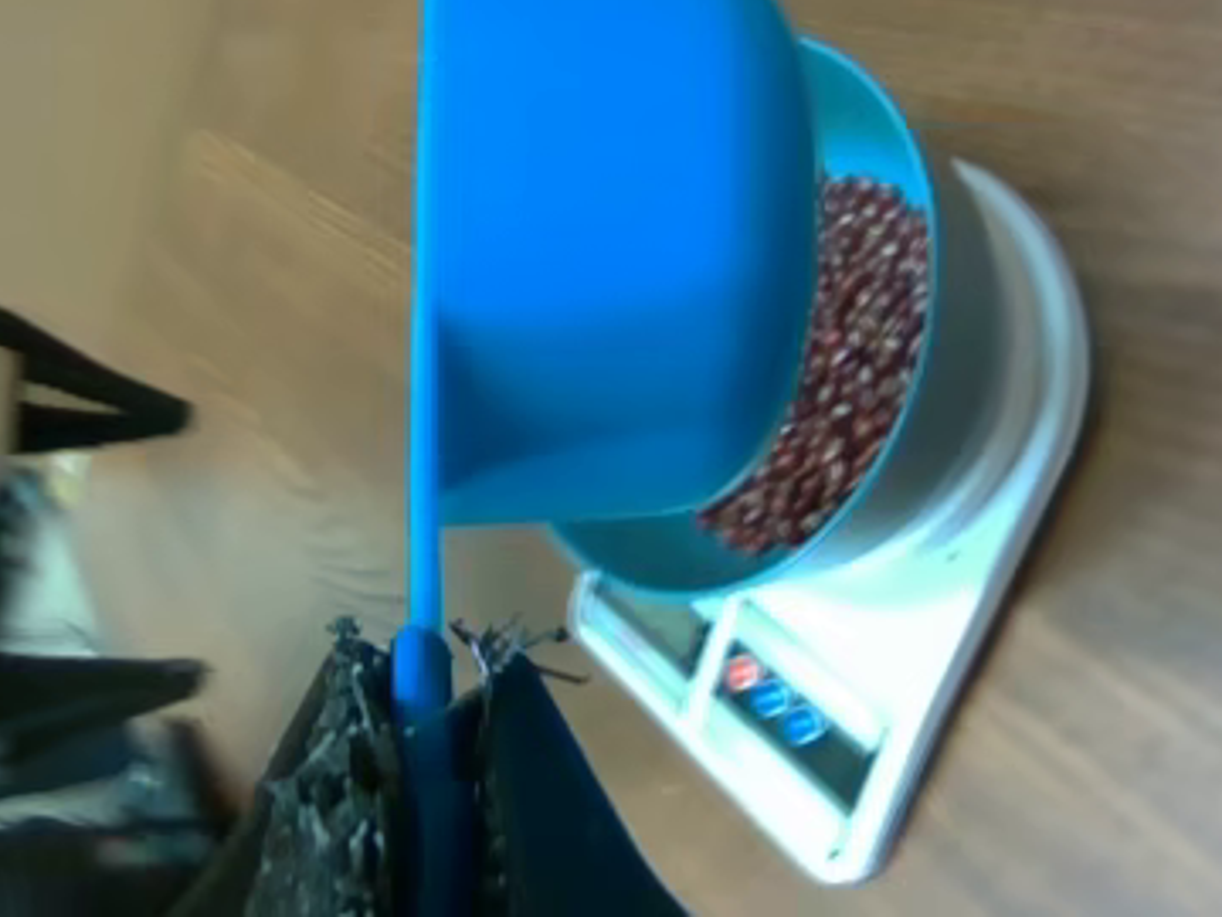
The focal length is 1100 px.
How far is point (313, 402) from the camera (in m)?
0.72
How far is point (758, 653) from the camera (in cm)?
37.3
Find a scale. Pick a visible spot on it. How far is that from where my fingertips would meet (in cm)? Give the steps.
Where the fingertips would meet: pixel (459, 705), depth ~ 9.5 cm
Scale: pixel (799, 677), depth ~ 35.7 cm
Ahead = object depth - fingertip depth = 35.7 - 9.5 = 26.2 cm
Right of the fingertips ~ 11.0 cm
Down from the fingertips ~ 8.8 cm
Total distance = sqrt(ahead**2 + right**2 + down**2) = sqrt(26.2**2 + 11.0**2 + 8.8**2) = 29.7 cm
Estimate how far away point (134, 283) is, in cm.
107.9
